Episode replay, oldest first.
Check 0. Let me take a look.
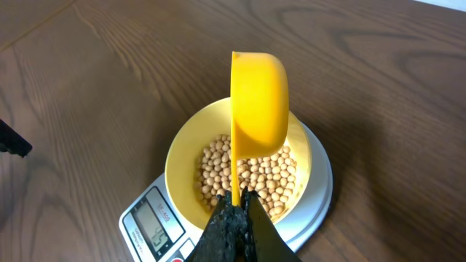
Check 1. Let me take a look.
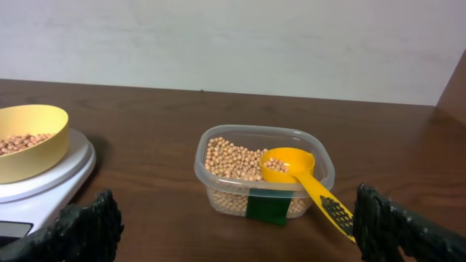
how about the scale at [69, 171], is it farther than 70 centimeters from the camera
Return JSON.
{"estimate": false}
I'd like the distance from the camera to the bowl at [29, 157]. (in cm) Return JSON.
{"estimate_cm": 25}
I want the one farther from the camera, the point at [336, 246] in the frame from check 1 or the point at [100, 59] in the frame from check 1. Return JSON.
{"estimate": "point at [100, 59] in the frame from check 1"}
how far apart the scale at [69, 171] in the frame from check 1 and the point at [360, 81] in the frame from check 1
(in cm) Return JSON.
{"estimate_cm": 64}
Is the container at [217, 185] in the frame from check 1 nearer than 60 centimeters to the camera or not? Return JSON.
{"estimate": true}
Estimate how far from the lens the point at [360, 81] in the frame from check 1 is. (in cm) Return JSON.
{"estimate_cm": 60}
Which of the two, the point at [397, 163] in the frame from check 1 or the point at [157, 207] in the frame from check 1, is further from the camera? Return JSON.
{"estimate": "point at [397, 163] in the frame from check 1"}
